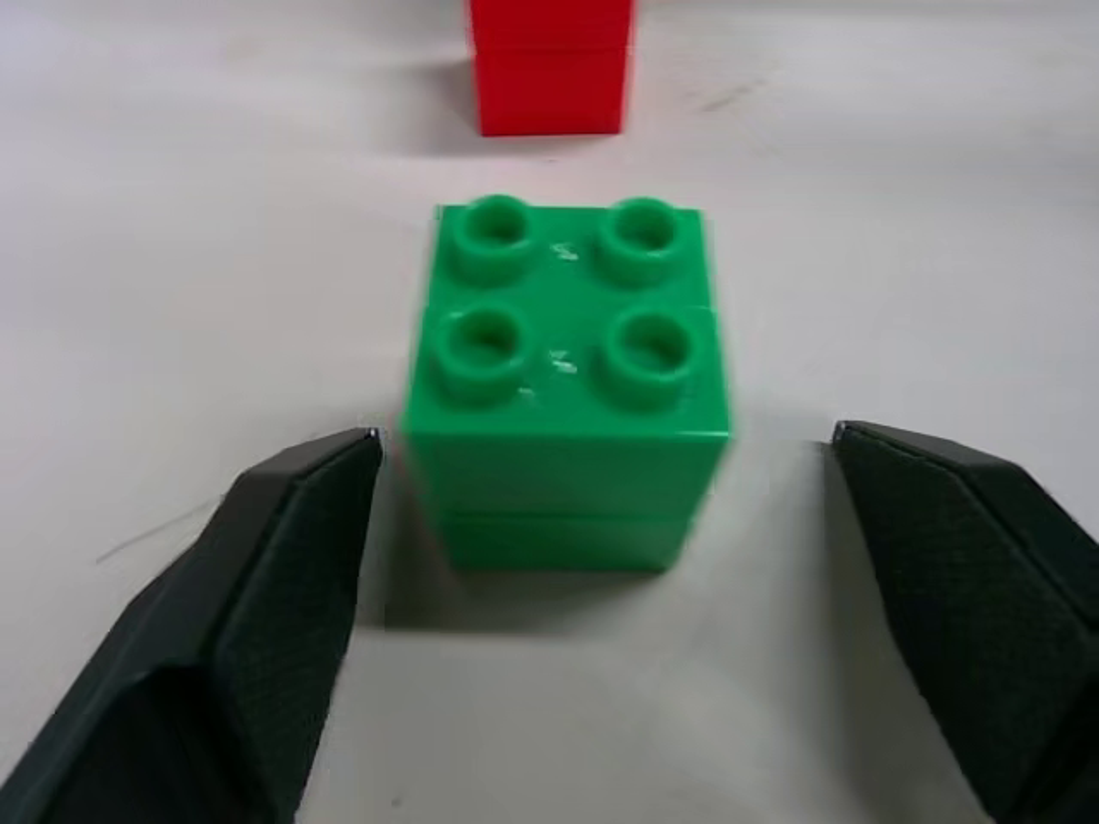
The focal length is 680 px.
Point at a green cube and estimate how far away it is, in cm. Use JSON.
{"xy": [565, 378], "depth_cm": 6.7}
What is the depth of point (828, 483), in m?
0.095
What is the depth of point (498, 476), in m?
0.068
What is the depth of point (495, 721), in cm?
7.8
